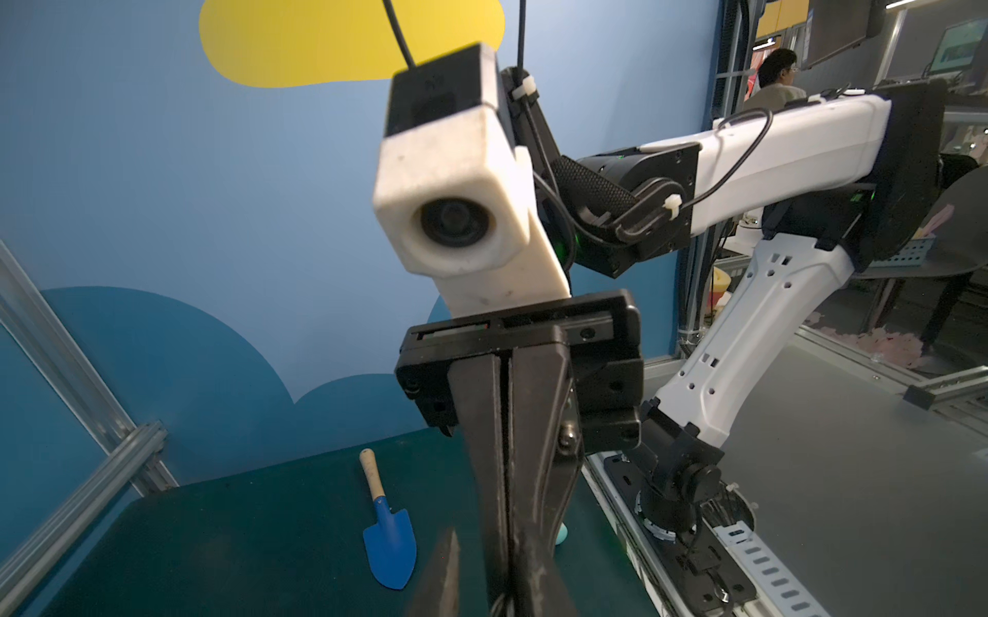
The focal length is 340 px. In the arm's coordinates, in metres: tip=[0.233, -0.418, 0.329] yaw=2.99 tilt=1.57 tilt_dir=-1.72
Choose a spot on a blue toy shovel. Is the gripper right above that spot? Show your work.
Blue toy shovel: pixel (389, 538)
Going straight down, the gripper lands at: (485, 556)
Gap right in the picture ≈ -0.165 m
Gap up in the picture ≈ 0.235 m
Picture right, in the arm's axes = (cos(yaw), sin(yaw)) = (cos(2.99), sin(2.99)) = (-0.989, 0.151)
Picture up, in the arm's axes = (-sin(yaw), cos(yaw)) = (-0.151, -0.989)
Move = gap right × picture right + gap up × picture up = -0.165 × (-0.989, 0.151) + 0.235 × (-0.151, -0.989) = (0.128, -0.257) m
New position = tip + move = (0.233, -0.418) + (0.128, -0.257) = (0.361, -0.675) m
Length of the move = √(0.128² + (-0.257)²) = 0.287 m
Lined up (within 0.02 m)? 0.287 ≥ 0.02, so no
